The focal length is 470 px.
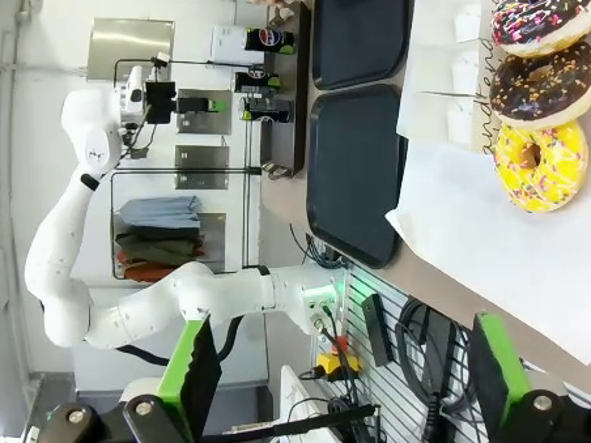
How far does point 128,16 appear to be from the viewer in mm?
4143

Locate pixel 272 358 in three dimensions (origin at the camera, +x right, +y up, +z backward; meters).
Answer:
(-0.226, -1.292, -4.335)

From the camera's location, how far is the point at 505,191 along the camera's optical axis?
38.2cm

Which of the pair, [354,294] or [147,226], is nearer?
[354,294]

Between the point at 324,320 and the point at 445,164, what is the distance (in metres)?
0.741

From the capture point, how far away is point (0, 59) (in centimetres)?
357.5

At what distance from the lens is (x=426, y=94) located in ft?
1.602

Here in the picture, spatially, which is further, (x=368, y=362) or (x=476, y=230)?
(x=368, y=362)

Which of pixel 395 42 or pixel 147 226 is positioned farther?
pixel 147 226

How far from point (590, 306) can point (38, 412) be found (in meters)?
5.240

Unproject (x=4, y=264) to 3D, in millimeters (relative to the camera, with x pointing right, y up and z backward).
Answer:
(-2785, -444, -3927)

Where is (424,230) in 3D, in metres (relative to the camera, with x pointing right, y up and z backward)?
(0.142, -0.011, -0.509)

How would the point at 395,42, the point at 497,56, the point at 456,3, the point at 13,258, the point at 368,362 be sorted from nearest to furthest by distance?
the point at 497,56, the point at 456,3, the point at 395,42, the point at 368,362, the point at 13,258

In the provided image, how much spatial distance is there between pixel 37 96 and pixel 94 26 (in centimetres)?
87.7

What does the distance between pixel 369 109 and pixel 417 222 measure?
0.248 meters

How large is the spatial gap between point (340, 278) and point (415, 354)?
335 millimetres

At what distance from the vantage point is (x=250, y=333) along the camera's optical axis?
4603mm

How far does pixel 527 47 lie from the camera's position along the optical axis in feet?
0.977

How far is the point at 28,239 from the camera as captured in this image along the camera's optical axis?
422.5 centimetres

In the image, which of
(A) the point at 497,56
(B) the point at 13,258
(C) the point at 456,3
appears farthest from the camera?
(B) the point at 13,258

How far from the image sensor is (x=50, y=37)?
13.031 ft

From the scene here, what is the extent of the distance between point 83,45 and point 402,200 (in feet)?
14.733

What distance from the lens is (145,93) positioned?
2.937 feet
